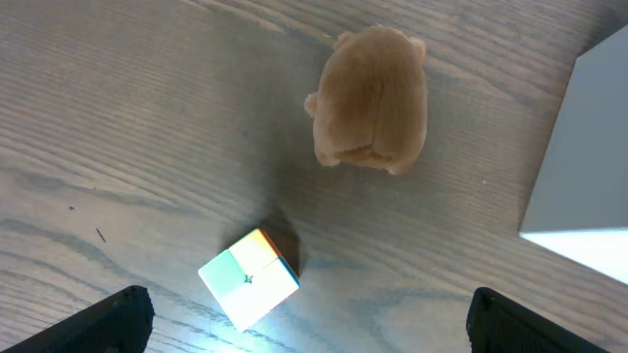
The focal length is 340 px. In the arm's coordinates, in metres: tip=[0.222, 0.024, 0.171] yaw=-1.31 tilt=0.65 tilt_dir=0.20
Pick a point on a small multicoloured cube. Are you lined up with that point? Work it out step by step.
Small multicoloured cube: at (248, 277)
Spot straight below the gripper: (294, 274)
Gap right in the image ≈ -0.030 m
Gap up in the image ≈ -0.001 m
Image right, in the arm's axes = (cos(yaw), sin(yaw)) = (cos(-1.31), sin(-1.31)) = (0.258, -0.966)
Image up, in the arm's axes = (-sin(yaw), cos(yaw)) = (0.966, 0.258)
Move = gap right · image right + gap up · image up = -0.030 · (0.258, -0.966) + (-0.001) · (0.966, 0.258) = (-0.009, 0.029) m
Target = tip + move = (0.222, 0.024) + (-0.009, 0.029) = (0.213, 0.053) m
Distance to move = √((-0.009)² + 0.029²) = 0.030 m
Lined up (within 0.02 m)? 0.030 ≥ 0.02, so no
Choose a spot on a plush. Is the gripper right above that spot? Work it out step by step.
Plush: at (366, 107)
Spot straight below the gripper: (294, 274)
Gap right in the image ≈ 0.045 m
Gap up in the image ≈ 0.110 m
Image right, in the arm's axes = (cos(yaw), sin(yaw)) = (cos(-1.31), sin(-1.31)) = (0.258, -0.966)
Image up, in the arm's axes = (-sin(yaw), cos(yaw)) = (0.966, 0.258)
Move = gap right · image right + gap up · image up = 0.045 · (0.258, -0.966) + 0.110 · (0.966, 0.258) = (0.118, -0.015) m
Target = tip + move = (0.222, 0.024) + (0.118, -0.015) = (0.340, 0.009) m
Distance to move = √(0.118² + (-0.015)²) = 0.119 m
Lined up (within 0.02 m)? 0.119 ≥ 0.02, so no
